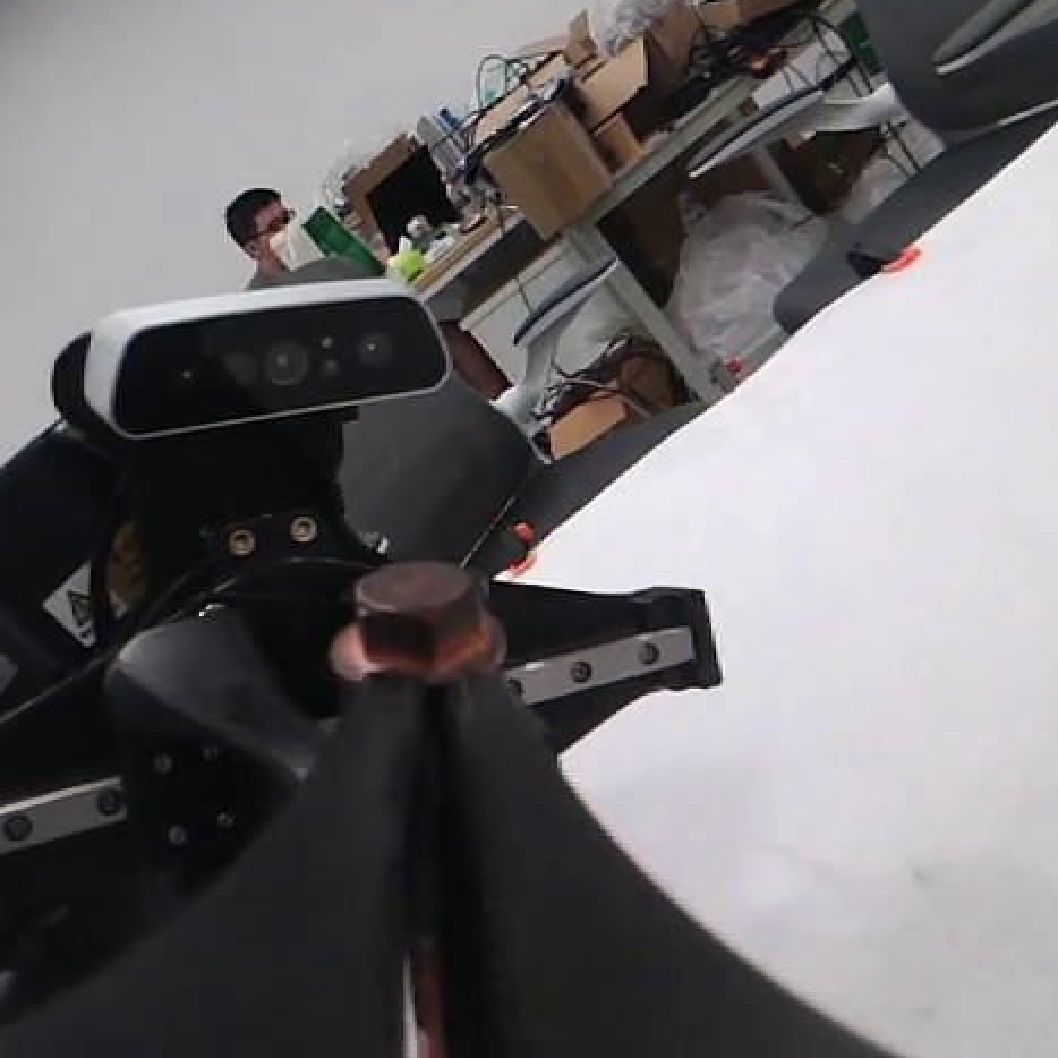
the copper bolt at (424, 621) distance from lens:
11.5 cm.
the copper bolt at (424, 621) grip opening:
1.5 cm.
